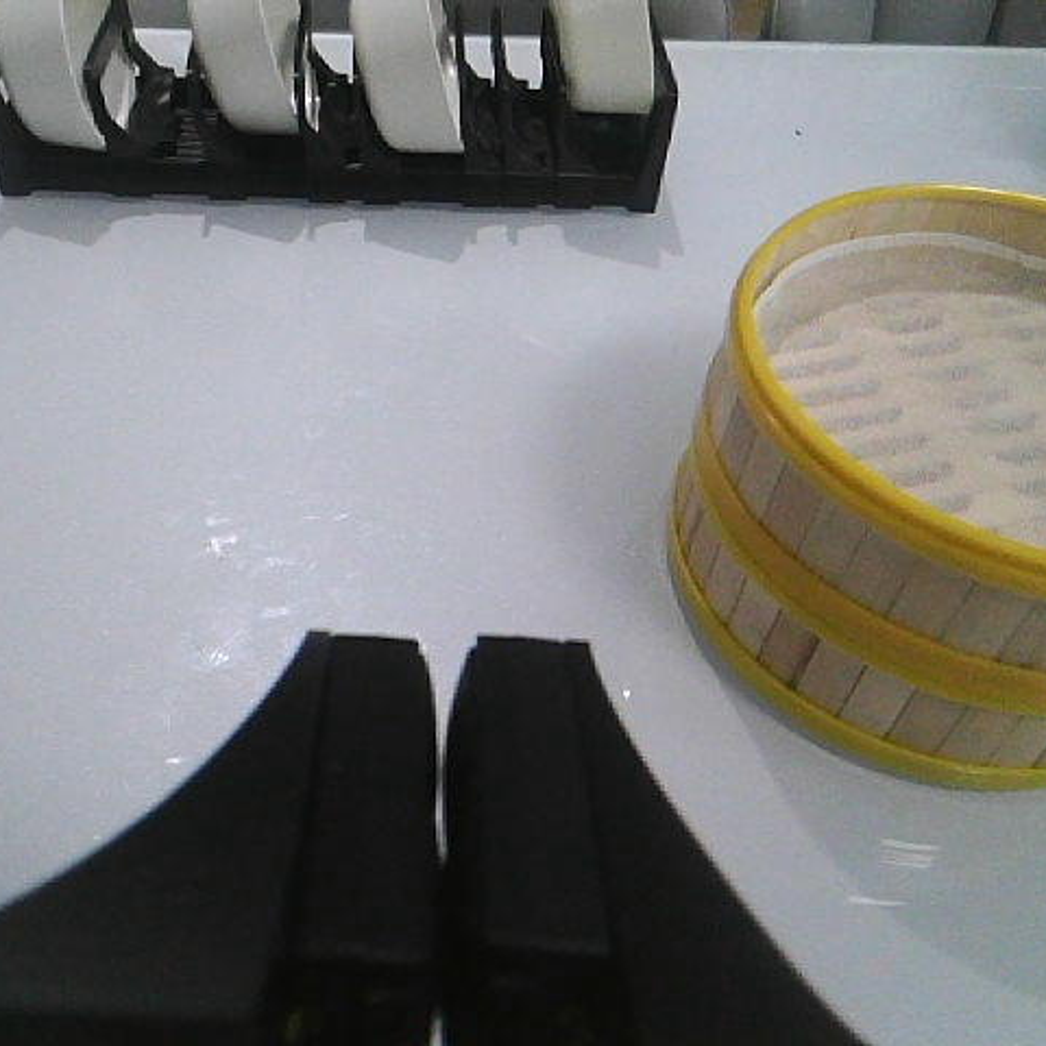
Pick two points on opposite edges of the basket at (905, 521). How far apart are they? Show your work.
Actual size ~ 23.9 cm
Opposite edges: (904, 188), (904, 772)
Size in the image = 772 - 188 = 584 px
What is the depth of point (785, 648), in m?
0.41
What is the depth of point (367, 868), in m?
0.08
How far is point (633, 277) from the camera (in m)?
0.62
